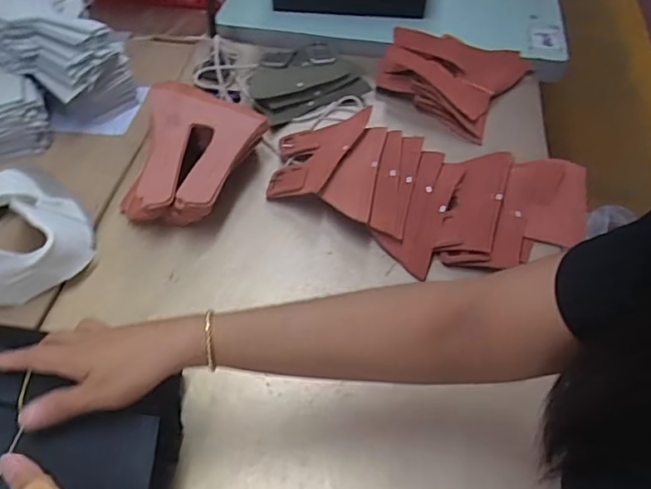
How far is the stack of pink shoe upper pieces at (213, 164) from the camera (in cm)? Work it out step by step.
Edge pixels: (180, 82), (143, 223)
True size ≈ 17.7 cm
Size in pixels = √((180 - 143)² + (223 - 82)²) = 146 px
Focal length ≈ 560 px
Distance = focal length · true size / size in pixels = 560 · 17.7 / 146 = 67.9 cm
